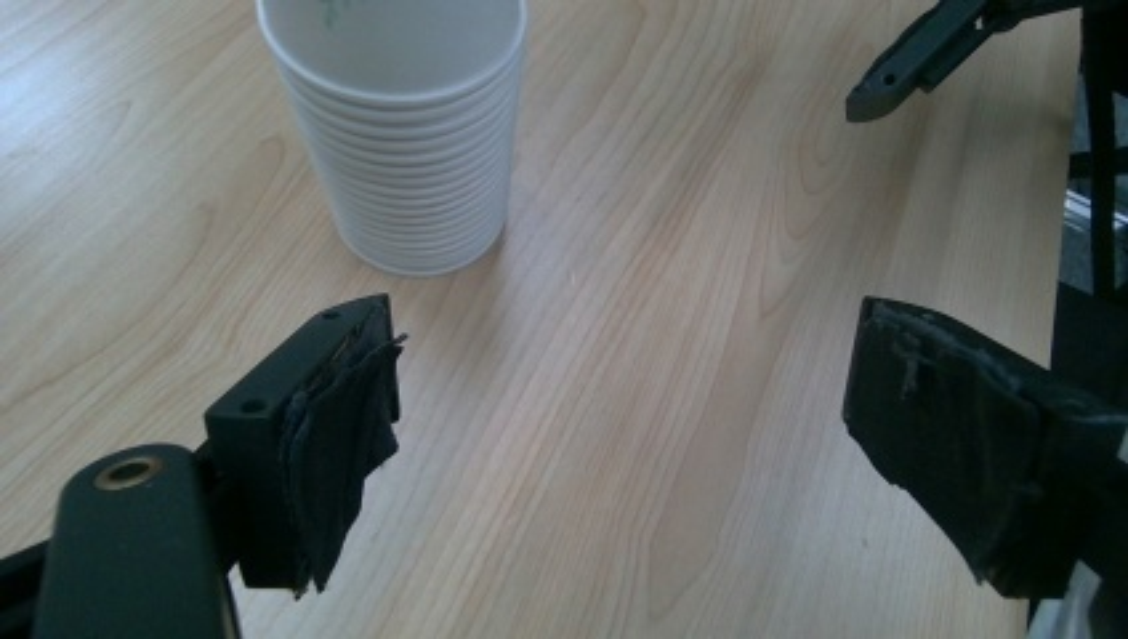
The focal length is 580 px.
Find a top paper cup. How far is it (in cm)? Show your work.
Location: (392, 54)
Opposite edges: (275, 53), (517, 53)
Apparent size = 517 - 275 = 242 px
Actual size ≈ 6.3 cm
Distance from the camera = focal length · actual size / apparent size = 580 · 6.3 / 242 = 15.1 cm
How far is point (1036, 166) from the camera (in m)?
0.310
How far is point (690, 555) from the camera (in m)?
0.202
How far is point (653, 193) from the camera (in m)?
0.265
